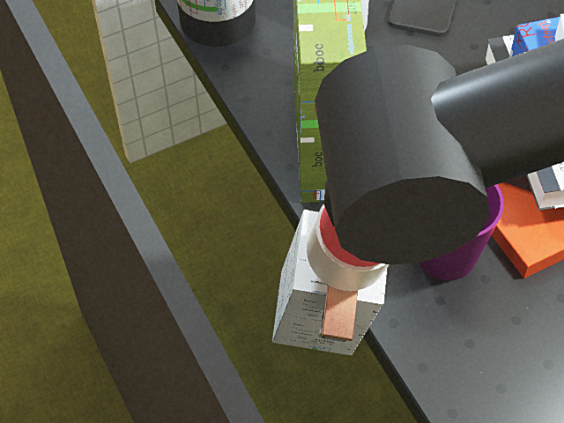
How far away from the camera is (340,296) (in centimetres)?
82.6

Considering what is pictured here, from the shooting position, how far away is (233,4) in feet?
4.00

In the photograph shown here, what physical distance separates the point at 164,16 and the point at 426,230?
0.72 m

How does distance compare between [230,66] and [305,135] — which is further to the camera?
[230,66]

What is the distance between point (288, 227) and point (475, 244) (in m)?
0.86

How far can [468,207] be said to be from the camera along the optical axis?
25.51 inches

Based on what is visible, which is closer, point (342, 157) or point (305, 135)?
point (342, 157)

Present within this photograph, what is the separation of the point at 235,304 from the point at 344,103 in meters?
1.14

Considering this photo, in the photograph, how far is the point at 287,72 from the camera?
1.24 meters

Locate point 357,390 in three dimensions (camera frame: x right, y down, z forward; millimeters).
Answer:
(114, 272, 1693)

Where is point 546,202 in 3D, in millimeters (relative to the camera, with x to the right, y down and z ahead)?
(251, -9, 1059)

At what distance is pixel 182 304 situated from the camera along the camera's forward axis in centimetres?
77.5

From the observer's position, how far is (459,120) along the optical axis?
644mm

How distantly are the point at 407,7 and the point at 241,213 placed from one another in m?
0.68

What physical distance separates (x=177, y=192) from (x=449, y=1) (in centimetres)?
75.3

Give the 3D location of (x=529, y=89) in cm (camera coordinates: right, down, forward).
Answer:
(14.1, -7.0, 63.8)

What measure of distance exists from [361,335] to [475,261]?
202 mm

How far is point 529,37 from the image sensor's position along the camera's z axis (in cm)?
106.9

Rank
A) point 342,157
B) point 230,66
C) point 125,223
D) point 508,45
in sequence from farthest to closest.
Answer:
point 230,66 → point 508,45 → point 125,223 → point 342,157

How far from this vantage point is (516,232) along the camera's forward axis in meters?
1.09

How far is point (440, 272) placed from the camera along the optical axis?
1072mm

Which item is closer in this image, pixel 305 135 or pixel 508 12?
pixel 305 135

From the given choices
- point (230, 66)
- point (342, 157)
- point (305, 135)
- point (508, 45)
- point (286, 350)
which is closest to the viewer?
point (342, 157)
